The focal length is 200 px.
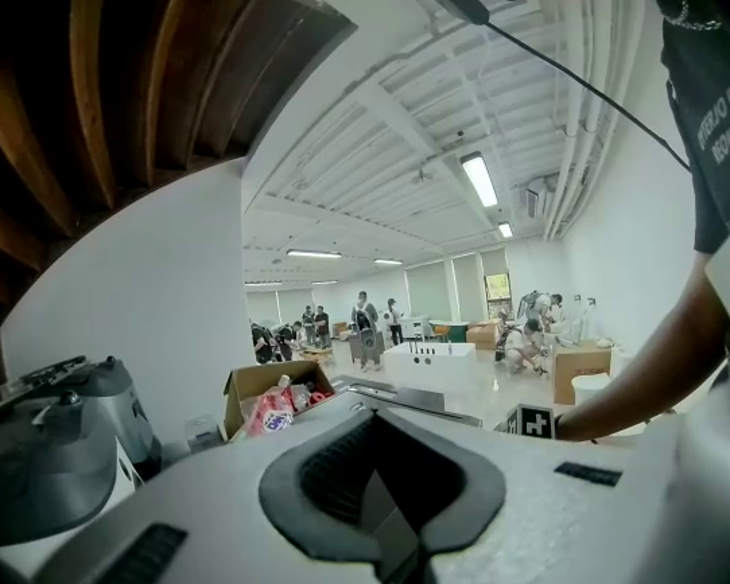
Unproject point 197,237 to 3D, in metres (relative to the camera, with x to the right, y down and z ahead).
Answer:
(-1.176, -0.407, 1.196)

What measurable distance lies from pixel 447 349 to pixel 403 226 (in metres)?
2.49

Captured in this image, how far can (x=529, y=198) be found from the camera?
236.6 centimetres

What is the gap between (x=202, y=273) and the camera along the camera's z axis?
1.22 metres

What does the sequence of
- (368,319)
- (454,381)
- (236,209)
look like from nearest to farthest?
(236,209), (454,381), (368,319)

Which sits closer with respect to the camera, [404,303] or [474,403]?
[474,403]

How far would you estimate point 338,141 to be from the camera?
164.8 centimetres

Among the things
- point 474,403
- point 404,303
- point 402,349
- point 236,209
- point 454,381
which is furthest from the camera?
point 404,303

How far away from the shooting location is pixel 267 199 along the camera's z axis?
7.258ft

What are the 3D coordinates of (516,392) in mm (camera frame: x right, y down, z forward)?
(2135, 1374, 2241)

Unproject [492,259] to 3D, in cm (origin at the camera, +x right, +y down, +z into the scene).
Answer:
(298.4, -82.6, 432.8)

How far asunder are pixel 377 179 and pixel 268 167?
131.1 cm

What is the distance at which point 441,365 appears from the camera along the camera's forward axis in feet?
9.44

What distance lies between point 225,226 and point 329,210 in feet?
5.99

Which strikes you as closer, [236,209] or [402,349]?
[236,209]

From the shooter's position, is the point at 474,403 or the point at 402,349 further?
the point at 402,349

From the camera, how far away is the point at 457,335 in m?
4.91

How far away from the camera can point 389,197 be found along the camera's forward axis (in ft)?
9.19

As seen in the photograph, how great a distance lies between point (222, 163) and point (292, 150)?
570 millimetres

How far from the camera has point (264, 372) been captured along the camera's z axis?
3.286ft

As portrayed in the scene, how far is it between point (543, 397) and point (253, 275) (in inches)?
239.74

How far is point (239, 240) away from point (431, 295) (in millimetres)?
4467

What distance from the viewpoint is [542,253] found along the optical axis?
3.61m
